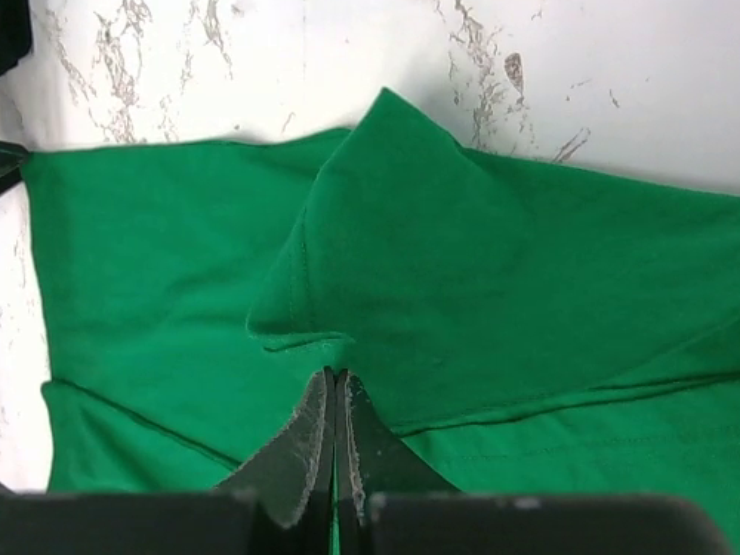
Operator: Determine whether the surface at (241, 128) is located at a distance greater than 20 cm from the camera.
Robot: yes
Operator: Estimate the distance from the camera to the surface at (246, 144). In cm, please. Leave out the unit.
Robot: 32.7
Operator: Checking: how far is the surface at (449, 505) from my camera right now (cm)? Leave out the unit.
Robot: 3.3
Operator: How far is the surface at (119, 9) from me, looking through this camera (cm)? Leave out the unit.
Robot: 38.5
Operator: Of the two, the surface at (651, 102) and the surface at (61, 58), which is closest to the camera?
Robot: surface at (651, 102)
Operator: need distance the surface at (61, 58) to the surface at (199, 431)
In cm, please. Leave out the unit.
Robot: 30.1
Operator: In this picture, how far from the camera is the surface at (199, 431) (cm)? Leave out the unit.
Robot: 38.6
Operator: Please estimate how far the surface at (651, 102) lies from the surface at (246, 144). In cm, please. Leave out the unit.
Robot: 20.6
